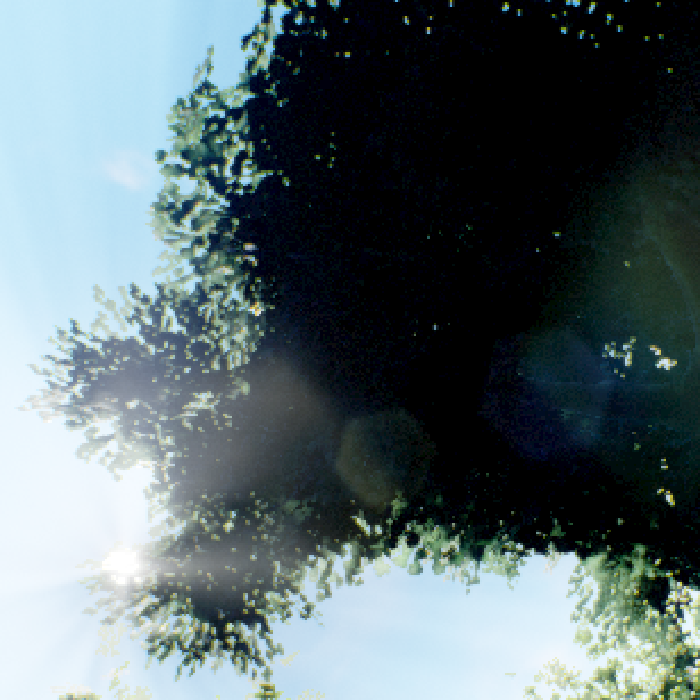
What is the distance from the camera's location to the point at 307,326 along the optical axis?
20.9 m

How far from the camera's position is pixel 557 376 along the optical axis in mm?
24923

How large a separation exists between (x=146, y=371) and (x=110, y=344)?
1265 mm

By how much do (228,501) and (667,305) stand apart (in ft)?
45.7

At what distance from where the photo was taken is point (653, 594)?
22759 millimetres

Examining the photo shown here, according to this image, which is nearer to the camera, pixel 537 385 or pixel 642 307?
pixel 537 385

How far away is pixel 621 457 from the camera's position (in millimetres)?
23147

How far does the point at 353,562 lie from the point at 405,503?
98.1 inches

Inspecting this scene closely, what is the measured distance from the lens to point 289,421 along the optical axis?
67.5 ft

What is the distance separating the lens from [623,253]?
2388 cm

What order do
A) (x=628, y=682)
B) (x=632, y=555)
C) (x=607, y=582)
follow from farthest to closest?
(x=628, y=682) → (x=607, y=582) → (x=632, y=555)

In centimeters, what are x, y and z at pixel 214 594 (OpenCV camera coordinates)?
(-310, 581, 1717)

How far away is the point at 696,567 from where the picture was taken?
22.2 meters

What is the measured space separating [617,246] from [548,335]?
354cm

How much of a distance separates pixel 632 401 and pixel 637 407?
1.22 ft

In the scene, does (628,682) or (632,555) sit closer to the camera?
(632,555)

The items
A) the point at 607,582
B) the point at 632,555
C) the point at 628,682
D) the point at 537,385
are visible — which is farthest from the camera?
the point at 628,682

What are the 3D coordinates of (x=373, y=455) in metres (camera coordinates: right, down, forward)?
(0.70, 2.88, 19.23)

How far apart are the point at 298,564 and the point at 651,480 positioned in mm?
12011

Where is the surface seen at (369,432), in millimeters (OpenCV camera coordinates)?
(601, 2328, 19692)

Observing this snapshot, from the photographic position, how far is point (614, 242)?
2147 centimetres

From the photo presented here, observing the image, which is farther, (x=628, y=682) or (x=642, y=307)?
(x=628, y=682)

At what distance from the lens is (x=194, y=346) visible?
18.8 meters
